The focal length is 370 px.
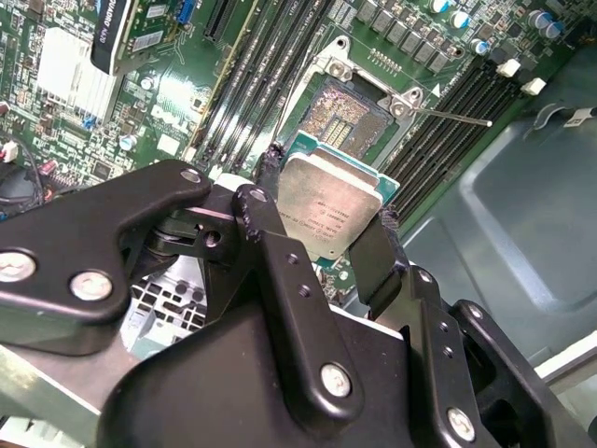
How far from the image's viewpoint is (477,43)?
0.211 meters

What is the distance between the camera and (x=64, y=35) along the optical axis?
0.216m

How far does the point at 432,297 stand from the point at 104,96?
0.754 feet

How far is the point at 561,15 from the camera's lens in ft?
0.671

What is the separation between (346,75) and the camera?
22.4 centimetres

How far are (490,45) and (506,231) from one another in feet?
0.357

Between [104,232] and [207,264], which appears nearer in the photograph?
[104,232]

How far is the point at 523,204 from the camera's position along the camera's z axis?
8.01 inches

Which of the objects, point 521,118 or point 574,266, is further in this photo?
point 521,118

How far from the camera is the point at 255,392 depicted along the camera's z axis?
6.2 cm

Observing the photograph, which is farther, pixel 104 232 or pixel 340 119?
pixel 340 119

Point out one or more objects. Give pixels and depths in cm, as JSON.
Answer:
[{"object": "cpu", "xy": [331, 208], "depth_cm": 14.5}, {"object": "thin metal lever", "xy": [457, 118], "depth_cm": 22.9}]

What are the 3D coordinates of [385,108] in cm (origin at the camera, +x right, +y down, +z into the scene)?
(5.6, -7.2, 23.5)

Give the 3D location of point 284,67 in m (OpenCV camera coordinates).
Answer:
(-0.008, -0.094, 0.225)

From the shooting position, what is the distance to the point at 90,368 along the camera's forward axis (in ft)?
0.197

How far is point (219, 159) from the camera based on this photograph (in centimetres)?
25.7

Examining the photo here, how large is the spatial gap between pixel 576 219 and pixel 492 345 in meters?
0.108

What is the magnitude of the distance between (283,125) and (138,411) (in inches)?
8.39
